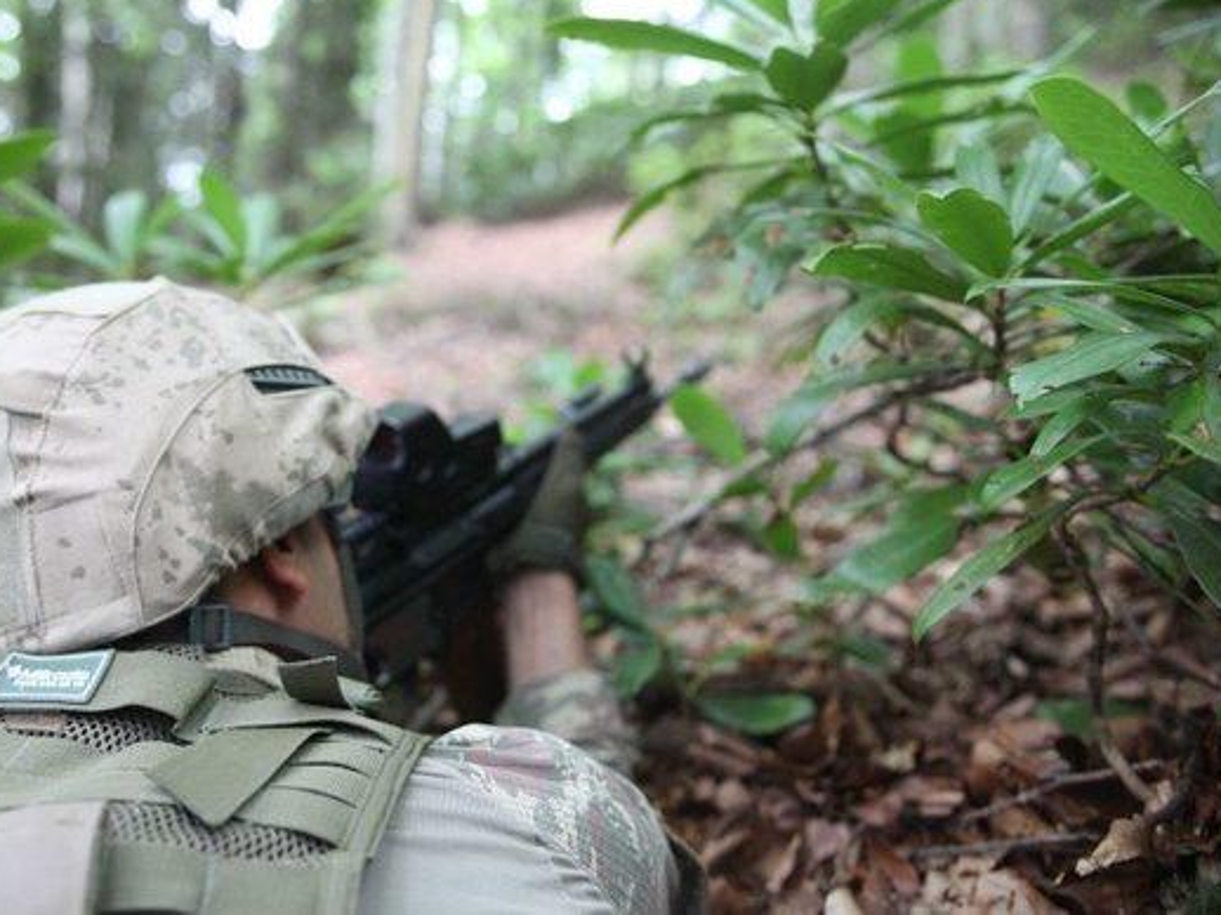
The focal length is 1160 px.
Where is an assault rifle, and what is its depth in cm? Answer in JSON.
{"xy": [458, 508], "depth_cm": 100.4}
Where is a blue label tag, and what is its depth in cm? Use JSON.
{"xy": [48, 677], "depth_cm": 60.7}
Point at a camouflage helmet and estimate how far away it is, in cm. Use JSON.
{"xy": [102, 468], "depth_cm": 64.7}
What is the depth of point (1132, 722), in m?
0.835
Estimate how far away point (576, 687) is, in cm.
91.4
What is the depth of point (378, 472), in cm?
91.1
